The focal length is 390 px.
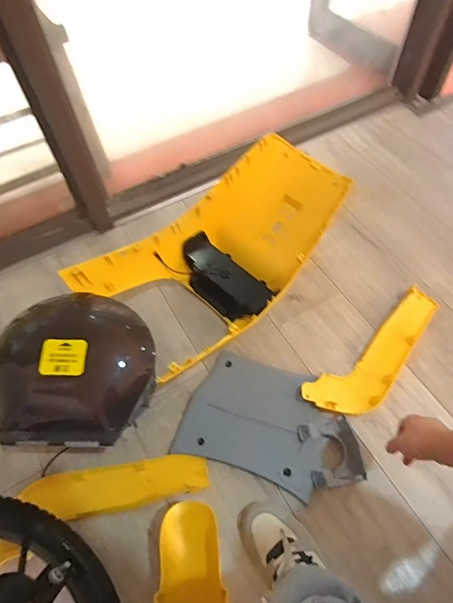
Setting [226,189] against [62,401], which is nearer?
[62,401]

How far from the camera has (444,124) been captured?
138.7 cm

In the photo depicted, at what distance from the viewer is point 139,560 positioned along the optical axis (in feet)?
2.38

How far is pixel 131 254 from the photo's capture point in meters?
0.90

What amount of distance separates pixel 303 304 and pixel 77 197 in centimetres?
67.8

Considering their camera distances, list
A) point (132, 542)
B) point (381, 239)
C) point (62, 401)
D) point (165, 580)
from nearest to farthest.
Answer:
point (165, 580), point (132, 542), point (62, 401), point (381, 239)

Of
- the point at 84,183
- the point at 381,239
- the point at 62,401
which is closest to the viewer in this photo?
the point at 62,401

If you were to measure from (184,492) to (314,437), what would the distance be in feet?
0.92

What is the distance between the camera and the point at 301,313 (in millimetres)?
985

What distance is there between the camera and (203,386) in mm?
873

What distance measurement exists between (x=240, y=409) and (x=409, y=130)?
3.840 ft

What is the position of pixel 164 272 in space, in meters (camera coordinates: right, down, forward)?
(-0.154, -0.071, 0.977)

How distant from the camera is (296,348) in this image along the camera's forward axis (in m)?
0.93

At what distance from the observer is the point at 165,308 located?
100.1 centimetres

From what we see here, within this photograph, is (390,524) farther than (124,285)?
No

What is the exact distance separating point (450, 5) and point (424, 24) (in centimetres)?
8.0

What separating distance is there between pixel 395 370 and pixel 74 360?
2.248ft

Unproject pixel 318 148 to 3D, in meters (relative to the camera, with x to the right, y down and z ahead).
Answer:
(0.311, -0.516, 1.334)

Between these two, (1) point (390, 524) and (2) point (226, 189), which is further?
(2) point (226, 189)

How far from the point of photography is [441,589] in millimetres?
690

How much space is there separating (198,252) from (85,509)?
0.62 metres

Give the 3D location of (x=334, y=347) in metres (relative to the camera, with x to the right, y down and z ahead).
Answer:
(0.255, 0.109, 0.937)

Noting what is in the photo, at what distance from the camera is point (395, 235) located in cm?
113.5
